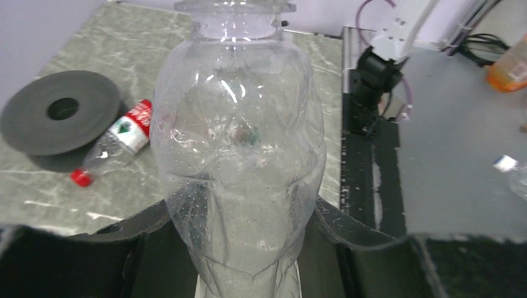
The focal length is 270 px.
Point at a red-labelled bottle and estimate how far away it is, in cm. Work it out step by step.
Location: (123, 139)
Edges: (104, 134), (132, 160)
Span in pixels = √((132 − 104)² + (160 − 134)²) = 38 px
Actual span ≈ 6.7 cm
Distance from the camera = focal length × actual span ÷ span in pixels = 270 × 6.7 ÷ 38 = 47.6 cm
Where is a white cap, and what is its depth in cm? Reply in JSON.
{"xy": [506, 162], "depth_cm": 52.1}
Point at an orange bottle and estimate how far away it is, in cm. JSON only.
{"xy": [508, 71], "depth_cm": 65.4}
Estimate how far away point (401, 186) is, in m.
0.521
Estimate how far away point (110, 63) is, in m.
0.648
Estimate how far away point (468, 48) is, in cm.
76.7
